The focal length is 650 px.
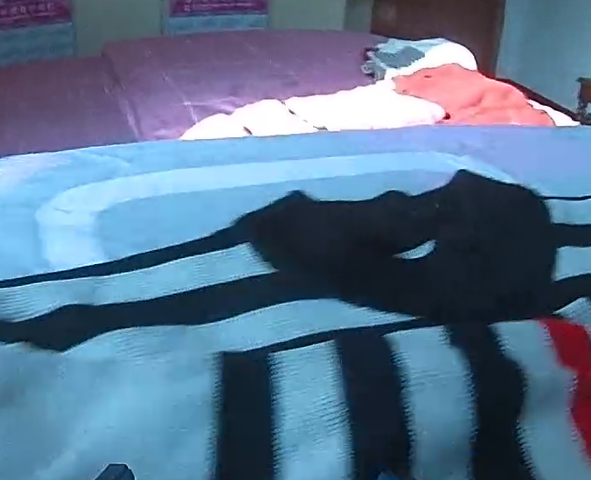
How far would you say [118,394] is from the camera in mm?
165

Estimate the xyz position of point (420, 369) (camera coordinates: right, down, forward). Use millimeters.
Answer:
(34, 34, 172)

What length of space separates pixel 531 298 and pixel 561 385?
2.38 inches

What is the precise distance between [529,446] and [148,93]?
1.256 meters

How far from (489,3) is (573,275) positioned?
3.584m

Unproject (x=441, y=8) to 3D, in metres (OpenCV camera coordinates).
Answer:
(0.787, -1.256, 3.308)

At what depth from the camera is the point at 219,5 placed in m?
2.432

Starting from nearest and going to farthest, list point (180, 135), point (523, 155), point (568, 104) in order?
point (523, 155) → point (180, 135) → point (568, 104)

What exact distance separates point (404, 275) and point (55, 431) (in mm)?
135

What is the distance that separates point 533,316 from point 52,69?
5.600ft

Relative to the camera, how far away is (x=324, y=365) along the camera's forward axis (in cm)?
17.6

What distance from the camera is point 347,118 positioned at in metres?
1.191

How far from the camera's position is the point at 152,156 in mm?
324

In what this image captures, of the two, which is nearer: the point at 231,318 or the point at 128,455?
the point at 128,455

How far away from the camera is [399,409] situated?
6.31 inches

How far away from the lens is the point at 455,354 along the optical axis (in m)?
0.179

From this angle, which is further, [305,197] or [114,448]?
[305,197]

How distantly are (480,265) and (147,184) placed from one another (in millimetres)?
150

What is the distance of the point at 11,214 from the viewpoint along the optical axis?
263 millimetres

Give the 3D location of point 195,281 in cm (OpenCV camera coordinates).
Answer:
(-3.4, 1.4, 22.3)

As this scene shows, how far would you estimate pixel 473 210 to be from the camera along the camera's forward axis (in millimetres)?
287

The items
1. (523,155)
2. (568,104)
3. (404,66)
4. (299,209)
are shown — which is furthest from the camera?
(568,104)

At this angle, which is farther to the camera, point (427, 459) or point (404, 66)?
point (404, 66)
